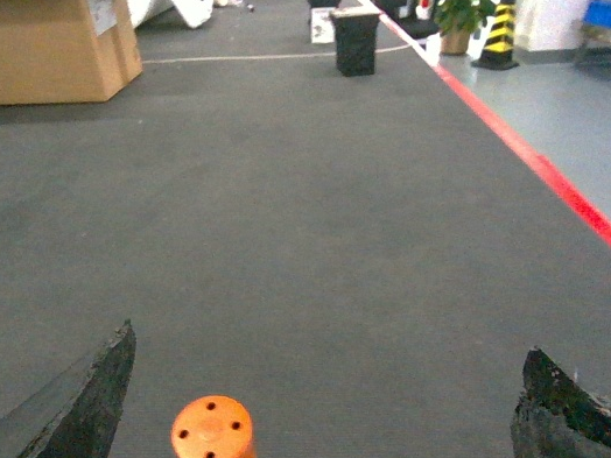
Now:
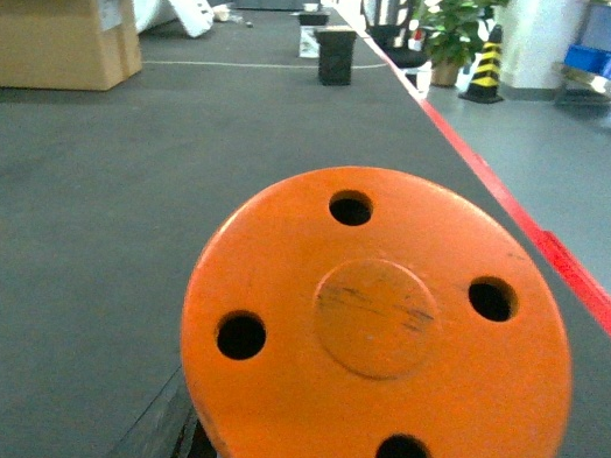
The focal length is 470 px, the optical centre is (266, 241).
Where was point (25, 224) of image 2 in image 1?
[25, 294]
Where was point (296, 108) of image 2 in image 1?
[320, 109]
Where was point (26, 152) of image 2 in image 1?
[22, 189]
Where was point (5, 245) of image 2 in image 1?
[2, 327]
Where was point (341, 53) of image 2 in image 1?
[362, 39]
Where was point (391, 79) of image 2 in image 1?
[417, 63]
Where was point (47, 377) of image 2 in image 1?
out of view
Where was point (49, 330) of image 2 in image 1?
out of view
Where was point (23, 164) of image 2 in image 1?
[20, 207]
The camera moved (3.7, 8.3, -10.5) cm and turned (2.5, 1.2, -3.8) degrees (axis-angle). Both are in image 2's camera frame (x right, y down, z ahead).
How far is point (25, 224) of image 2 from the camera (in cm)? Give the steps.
In image 1: (25, 294)
Lens distortion: small
Corrected for the turn = (25, 294) rotated by (-2.5, -1.2, 3.8) degrees = (7, 299)
Disparity in y = 299 - 224 = 75 px
Pixels from centre = 299 - 241 = 58 px
Depth = (focal length * move down - pixels from centre * move ahead) / disparity = (470 * 8.3 - 58 * (-10.5)) / 75 = (3901 - (-609)) / 75 = 4510 / 75 = 60.1 cm
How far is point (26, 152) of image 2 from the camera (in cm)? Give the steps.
In image 1: (22, 189)
Lens distortion: small
Corrected for the turn = (22, 189) rotated by (-2.5, -1.2, 3.8) degrees = (14, 193)
Disparity in y = 193 - 152 = 41 px
Pixels from centre = 193 - 241 = -48 px
Depth = (focal length * move down - pixels from centre * move ahead) / disparity = (470 * 8.3 - (-48) * (-10.5)) / 41 = (3901 - 504) / 41 = 3397 / 41 = 82.9 cm
